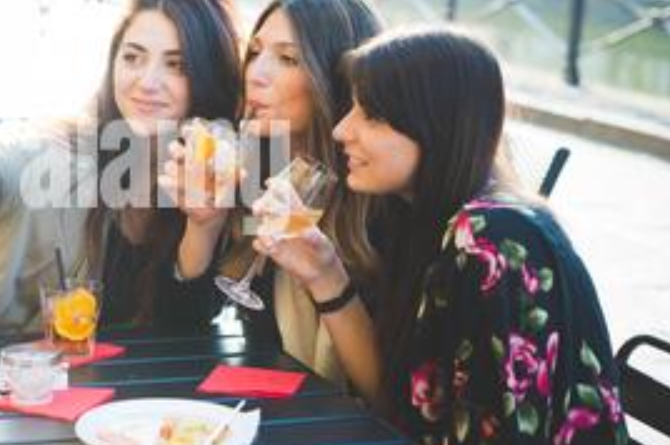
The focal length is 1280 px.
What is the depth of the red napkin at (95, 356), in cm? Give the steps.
Endpoints: (66, 362), (124, 347)
Actual size ≈ 10.2 cm
Size in pixels = √((124 − 66)² + (362 − 347)²) = 60 px
Distance = focal length × actual size / size in pixels = 1280 × 10.2 / 60 = 217.6 cm
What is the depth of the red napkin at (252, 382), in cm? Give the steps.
Endpoints: (204, 378), (301, 387)
Actual size ≈ 15.6 cm
Size in pixels = √((301 − 204)² + (387 − 378)²) = 97 px
Distance = focal length × actual size / size in pixels = 1280 × 15.6 / 97 = 205.9 cm
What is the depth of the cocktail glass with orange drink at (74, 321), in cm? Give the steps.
Endpoints: (73, 284), (73, 357)
Actual size ≈ 12.3 cm
Size in pixels = 357 − 284 = 73 px
Distance = focal length × actual size / size in pixels = 1280 × 12.3 / 73 = 215.7 cm
